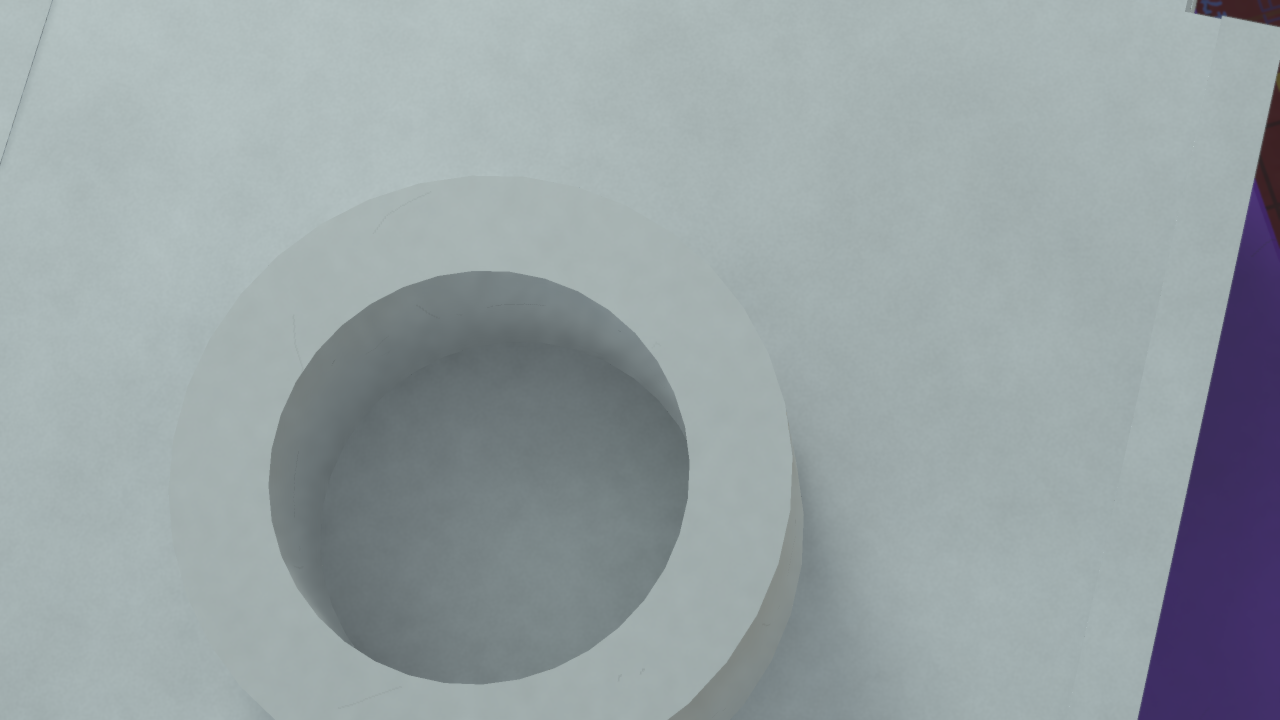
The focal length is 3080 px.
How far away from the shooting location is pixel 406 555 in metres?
0.597

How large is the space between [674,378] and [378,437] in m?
0.079

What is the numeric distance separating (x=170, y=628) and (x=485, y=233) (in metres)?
0.104

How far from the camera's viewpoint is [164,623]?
0.598 metres

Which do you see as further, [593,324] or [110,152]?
[110,152]

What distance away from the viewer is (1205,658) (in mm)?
1018

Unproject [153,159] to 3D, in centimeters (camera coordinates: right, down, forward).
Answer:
(-9.9, -4.1, 62.4)

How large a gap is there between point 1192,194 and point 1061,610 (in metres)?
0.087

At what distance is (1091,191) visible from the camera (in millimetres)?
603

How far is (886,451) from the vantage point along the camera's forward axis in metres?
0.593

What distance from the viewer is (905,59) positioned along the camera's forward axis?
2.015ft

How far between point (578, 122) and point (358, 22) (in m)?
0.051

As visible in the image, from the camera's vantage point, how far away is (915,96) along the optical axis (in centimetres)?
61.2

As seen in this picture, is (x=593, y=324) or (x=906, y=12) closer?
(x=593, y=324)

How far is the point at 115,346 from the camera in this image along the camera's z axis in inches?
24.16

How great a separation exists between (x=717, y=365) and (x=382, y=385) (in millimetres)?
81

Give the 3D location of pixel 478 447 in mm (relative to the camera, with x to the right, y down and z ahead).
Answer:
(-32, 17, 601)

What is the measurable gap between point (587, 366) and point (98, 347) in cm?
9.8

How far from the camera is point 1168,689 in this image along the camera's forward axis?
3.334 ft

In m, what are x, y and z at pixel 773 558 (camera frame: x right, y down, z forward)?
(0.023, 0.035, 0.541)
